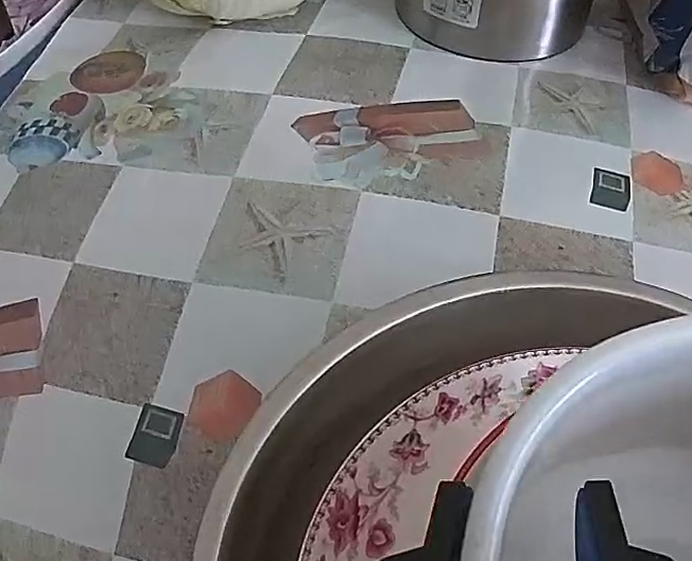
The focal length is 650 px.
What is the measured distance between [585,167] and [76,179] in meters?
0.265

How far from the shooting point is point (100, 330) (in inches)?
10.84

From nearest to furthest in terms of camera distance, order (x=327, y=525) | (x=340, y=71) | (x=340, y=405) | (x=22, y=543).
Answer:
(x=327, y=525) < (x=340, y=405) < (x=22, y=543) < (x=340, y=71)

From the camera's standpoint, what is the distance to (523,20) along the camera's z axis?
33.9 cm

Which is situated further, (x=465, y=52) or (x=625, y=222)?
(x=465, y=52)

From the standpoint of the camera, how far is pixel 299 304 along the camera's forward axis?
10.87 inches

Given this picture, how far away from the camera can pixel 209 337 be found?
27.1 centimetres

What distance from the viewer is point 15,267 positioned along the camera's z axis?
297mm

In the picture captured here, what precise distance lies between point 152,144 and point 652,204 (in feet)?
0.856

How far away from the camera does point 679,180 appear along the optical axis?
0.304 meters

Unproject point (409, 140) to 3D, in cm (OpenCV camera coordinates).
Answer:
(3.0, -7.1, 32.4)

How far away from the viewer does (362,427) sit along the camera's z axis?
19.2cm

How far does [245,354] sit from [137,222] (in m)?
0.094

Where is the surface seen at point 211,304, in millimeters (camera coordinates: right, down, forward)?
(-59, 10, 279)

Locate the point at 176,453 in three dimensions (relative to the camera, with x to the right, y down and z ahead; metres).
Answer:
(-0.069, 0.065, 0.244)

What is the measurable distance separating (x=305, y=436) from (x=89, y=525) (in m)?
0.110

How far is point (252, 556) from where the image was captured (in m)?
0.170

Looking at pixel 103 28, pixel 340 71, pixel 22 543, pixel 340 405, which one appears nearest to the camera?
pixel 340 405

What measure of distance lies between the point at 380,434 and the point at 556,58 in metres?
0.278

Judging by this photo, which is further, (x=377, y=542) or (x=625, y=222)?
(x=625, y=222)

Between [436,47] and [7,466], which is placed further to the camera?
[436,47]

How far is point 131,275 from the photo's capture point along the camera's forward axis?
29.0cm

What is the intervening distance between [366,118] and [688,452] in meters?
0.256
